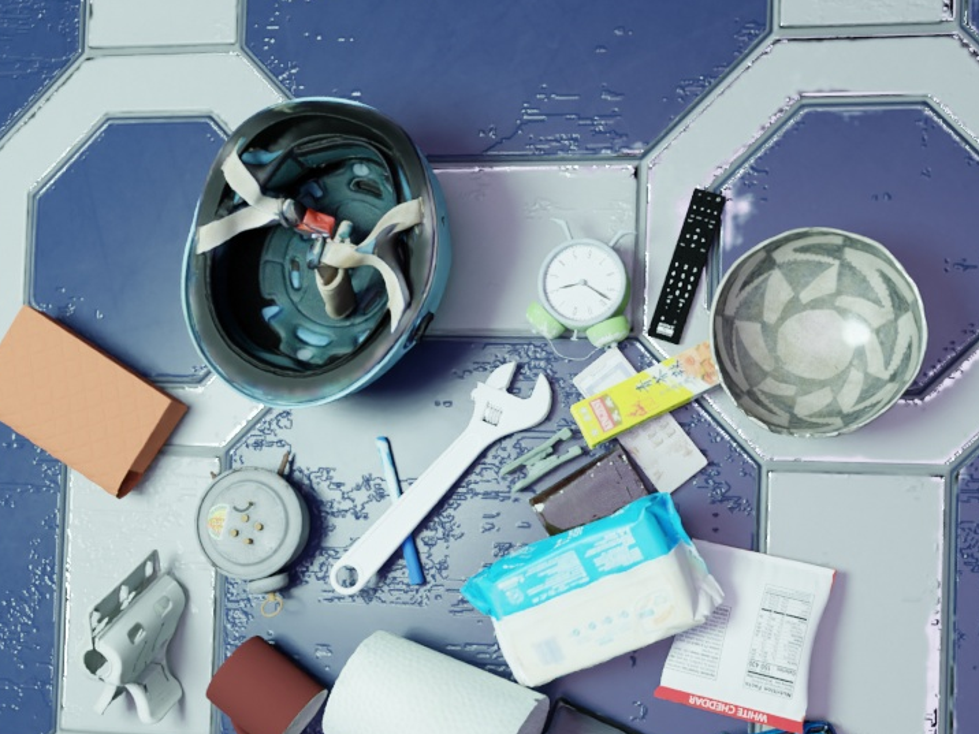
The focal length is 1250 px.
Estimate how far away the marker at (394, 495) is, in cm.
116.2
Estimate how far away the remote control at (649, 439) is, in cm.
112.9
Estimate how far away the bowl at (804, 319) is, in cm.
107.2
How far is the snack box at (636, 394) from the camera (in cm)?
110.7
